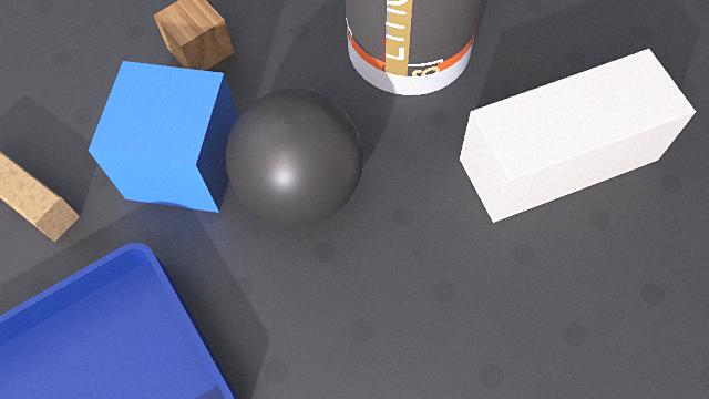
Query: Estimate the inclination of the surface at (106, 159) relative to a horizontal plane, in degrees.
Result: 90
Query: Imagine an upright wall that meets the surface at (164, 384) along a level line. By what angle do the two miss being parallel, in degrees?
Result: 90
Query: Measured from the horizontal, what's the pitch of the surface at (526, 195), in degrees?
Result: 90
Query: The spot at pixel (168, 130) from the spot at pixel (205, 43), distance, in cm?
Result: 7.1
